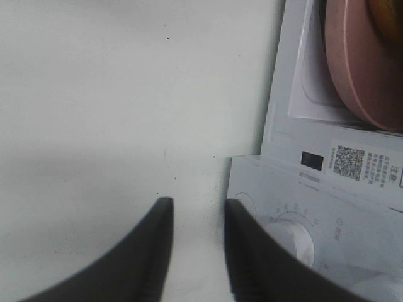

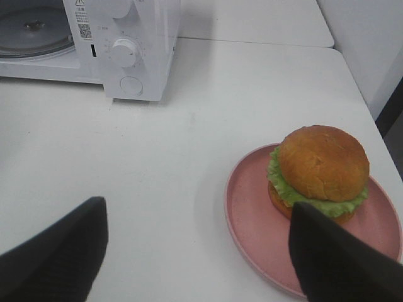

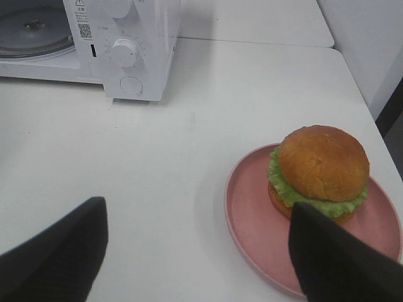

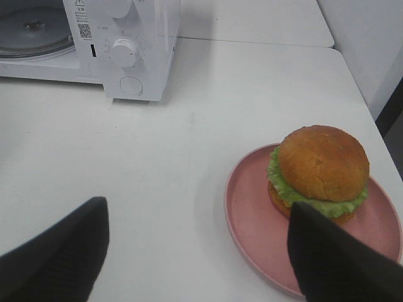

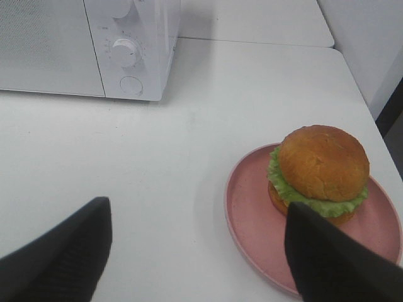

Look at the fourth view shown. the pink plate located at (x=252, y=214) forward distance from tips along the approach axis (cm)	23
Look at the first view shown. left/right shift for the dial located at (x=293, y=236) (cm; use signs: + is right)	6
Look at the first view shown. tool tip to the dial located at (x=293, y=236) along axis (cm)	8
